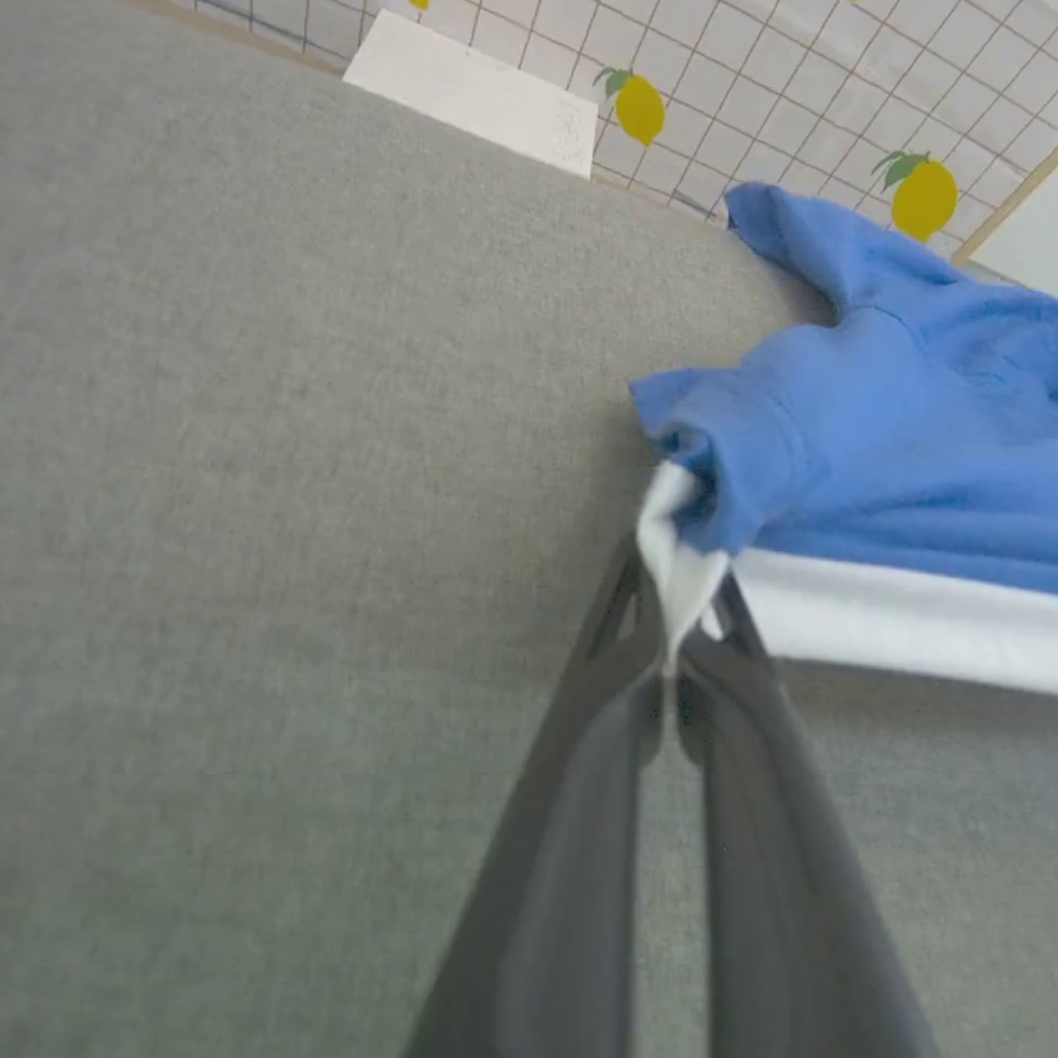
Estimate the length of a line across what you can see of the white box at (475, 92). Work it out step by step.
True size ≈ 22.3 cm
Edge pixels: (361, 44), (594, 142)
Size in pixels = √((594 - 361)² + (142 - 44)²) = 253 px
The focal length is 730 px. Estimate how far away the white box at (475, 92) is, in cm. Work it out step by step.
Distance from the camera = focal length · true size / size in pixels = 730 · 22.3 / 253 = 64.3 cm
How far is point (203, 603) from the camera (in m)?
0.153
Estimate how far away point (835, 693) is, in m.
0.202
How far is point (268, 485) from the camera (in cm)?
17.2
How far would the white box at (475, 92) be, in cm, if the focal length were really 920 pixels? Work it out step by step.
Distance from the camera = focal length · true size / size in pixels = 920 · 22.3 / 253 = 81.1 cm
